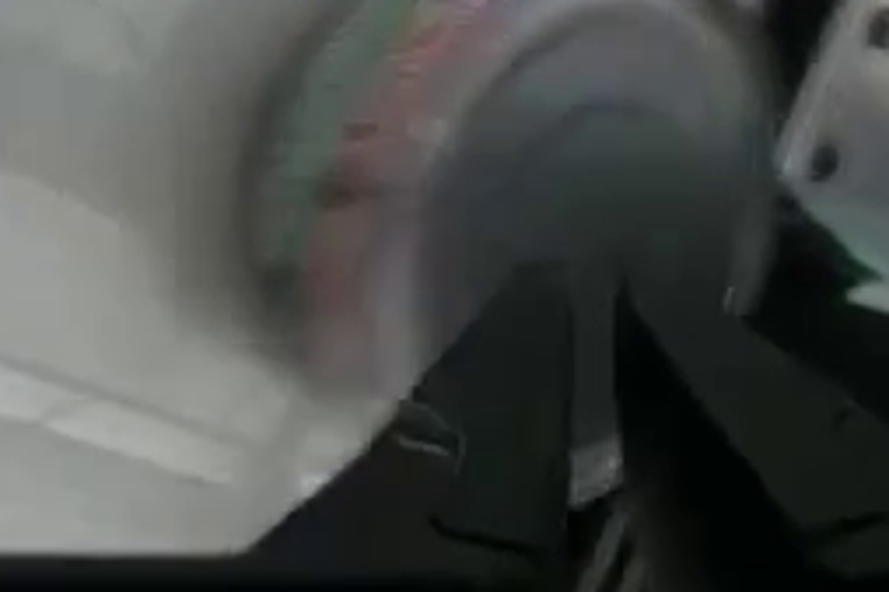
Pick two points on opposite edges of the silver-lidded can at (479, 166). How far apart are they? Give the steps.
Real size ~ 8.7 cm
Opposite edges: (253, 166), (768, 166)
Size in the image = 768 - 253 = 515 px
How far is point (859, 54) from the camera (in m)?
0.242
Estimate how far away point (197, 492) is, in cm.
17.6
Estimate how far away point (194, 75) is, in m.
0.161
